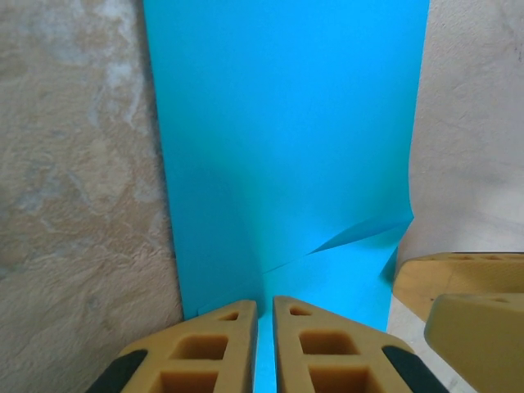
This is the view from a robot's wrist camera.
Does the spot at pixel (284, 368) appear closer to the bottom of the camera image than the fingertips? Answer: Yep
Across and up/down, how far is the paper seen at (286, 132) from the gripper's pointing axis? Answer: Right 0.007 m, up 0.050 m
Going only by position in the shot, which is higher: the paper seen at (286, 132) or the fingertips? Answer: The paper seen at (286, 132)
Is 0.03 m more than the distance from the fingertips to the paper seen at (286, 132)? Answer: Nope
